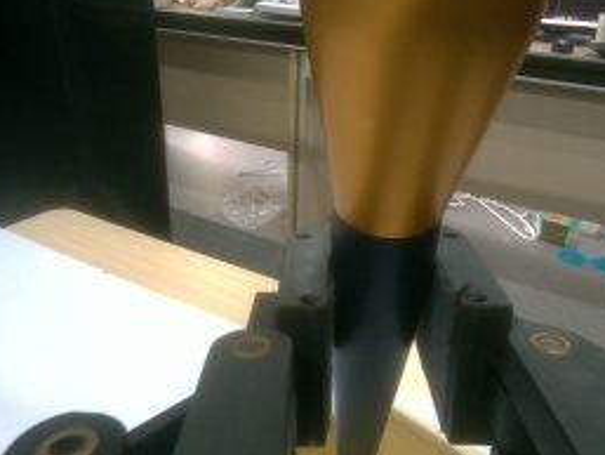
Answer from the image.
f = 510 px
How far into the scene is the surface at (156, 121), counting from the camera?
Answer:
134.6 centimeters, roughly.
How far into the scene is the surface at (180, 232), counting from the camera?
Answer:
191.5 centimeters, roughly.
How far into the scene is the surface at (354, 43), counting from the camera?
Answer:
5.6 centimeters, roughly.
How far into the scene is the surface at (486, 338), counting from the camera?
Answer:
7.3 centimeters, roughly.
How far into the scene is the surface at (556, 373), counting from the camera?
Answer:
6.3 centimeters, roughly.
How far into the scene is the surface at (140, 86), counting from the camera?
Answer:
130.4 centimeters, roughly.
